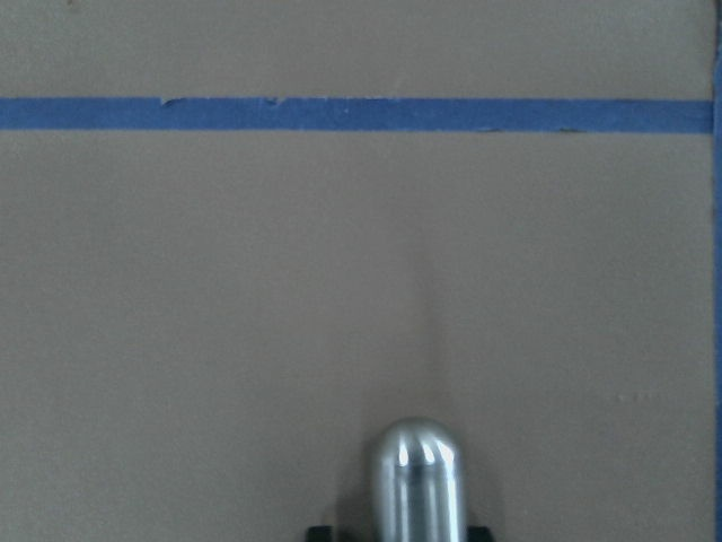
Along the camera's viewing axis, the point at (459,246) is 6 inches out.
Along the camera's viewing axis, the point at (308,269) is 6 inches out.
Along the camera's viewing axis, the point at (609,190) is 6 inches out.
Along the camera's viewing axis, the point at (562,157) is 6 inches out.
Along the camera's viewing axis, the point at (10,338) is 6 inches out.
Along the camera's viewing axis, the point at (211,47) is 6 inches out.
